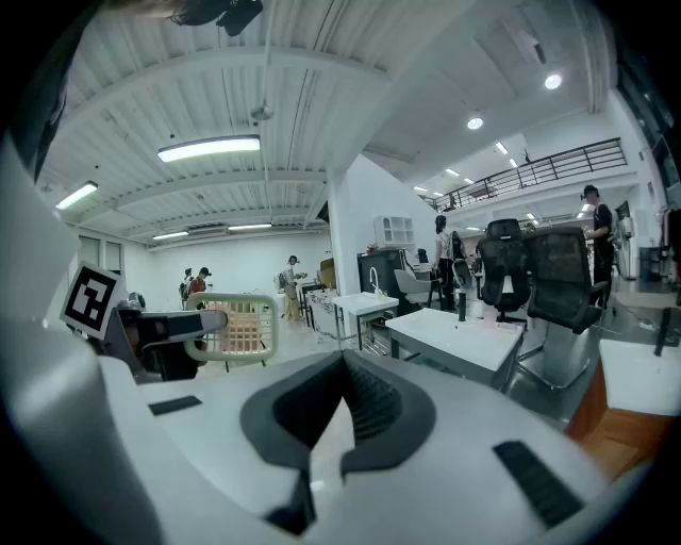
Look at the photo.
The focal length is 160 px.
Which is closer: the spot at 229,326, point 448,310?

spot at 229,326

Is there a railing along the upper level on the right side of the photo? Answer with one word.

Yes

Which of these is closer to the viewer: point 434,186 or point 396,200?

point 396,200

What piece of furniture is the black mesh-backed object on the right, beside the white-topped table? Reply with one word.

Chair

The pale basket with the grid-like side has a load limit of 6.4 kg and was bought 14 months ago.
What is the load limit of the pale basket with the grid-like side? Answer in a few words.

6.4 kg

Camera-to-point 214,259 range? Measure in feet. Just the number.

13.9

What is the depth value of point 441,135? Measure in feet. Just the number.

14.9

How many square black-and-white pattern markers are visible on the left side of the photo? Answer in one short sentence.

There is one square black-and-white marker.

